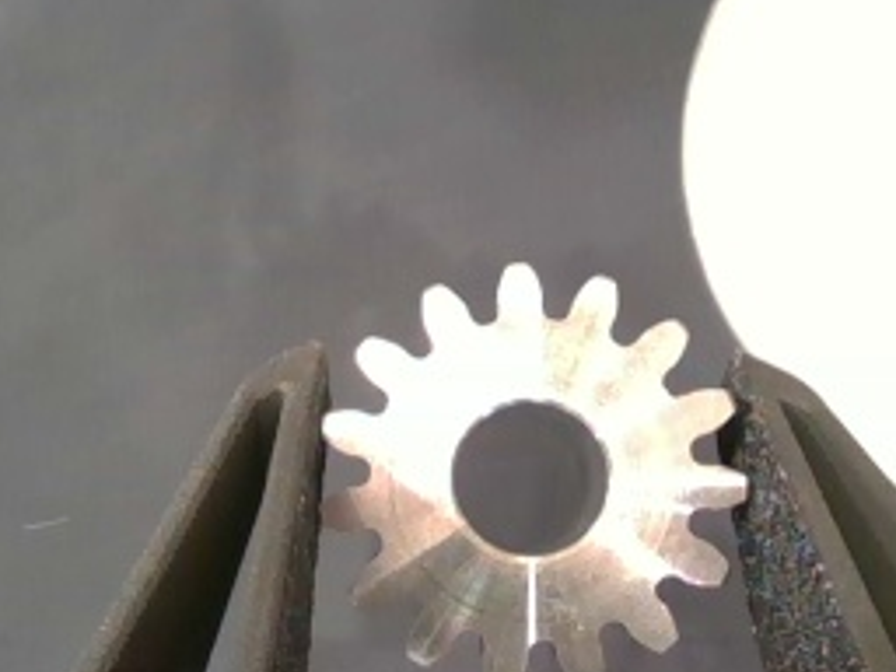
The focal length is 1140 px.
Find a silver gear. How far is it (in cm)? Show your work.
Pixel: (523, 600)
Endpoints: (365, 481), (743, 481)
Size in the image = 743 − 365 = 378 px
Actual size ≈ 3.7 cm
Depth = focal length × actual size / size in the image = 1140 × 3.7 / 378 = 11.2 cm
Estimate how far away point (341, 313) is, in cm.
21.2
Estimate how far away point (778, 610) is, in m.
0.103
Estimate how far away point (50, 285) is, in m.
0.215
